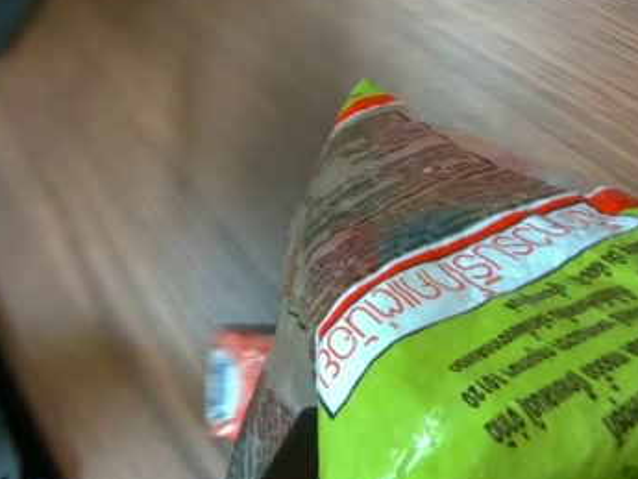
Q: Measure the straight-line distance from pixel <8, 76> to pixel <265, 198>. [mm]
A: 316 millimetres
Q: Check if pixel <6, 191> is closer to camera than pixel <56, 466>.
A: no
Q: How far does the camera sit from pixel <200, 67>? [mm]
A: 376 millimetres
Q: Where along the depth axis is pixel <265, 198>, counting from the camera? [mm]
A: 332 millimetres
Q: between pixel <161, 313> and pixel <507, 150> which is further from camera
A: pixel <161, 313>
